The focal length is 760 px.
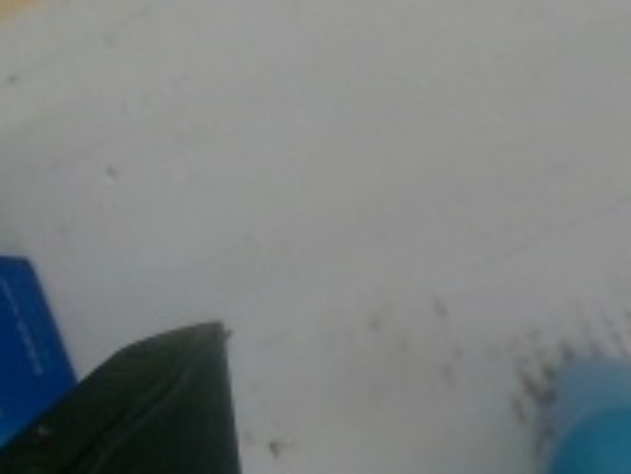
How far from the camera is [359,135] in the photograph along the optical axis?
1.213 feet

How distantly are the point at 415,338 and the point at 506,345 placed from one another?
0.141 feet

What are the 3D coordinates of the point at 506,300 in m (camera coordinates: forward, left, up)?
(0.343, -0.088, -0.029)

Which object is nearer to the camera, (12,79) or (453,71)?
(453,71)

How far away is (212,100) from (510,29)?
0.15 meters

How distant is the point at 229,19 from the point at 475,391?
0.21m

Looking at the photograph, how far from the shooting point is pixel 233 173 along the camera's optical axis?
386 millimetres

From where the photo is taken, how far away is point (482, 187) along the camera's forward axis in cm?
35.1

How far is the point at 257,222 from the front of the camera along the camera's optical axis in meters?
0.38

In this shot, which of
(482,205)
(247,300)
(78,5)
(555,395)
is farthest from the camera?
(78,5)

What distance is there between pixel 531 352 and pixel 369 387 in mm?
78

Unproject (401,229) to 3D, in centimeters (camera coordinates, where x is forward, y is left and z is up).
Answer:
(36.0, -4.1, 0.3)

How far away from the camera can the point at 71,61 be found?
0.41 m

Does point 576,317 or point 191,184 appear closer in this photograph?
point 576,317

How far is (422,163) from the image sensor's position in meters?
0.36

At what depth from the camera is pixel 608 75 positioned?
1.114ft

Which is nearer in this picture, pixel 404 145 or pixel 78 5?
pixel 404 145

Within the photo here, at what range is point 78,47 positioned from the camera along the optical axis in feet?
1.36

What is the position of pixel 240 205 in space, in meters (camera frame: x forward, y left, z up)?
(0.383, 0.034, 0.014)

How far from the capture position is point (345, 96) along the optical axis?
373 millimetres

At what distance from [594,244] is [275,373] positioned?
163mm

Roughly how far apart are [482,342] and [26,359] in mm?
204

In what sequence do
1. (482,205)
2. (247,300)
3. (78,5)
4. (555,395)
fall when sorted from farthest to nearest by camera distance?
(78,5) > (247,300) > (482,205) > (555,395)
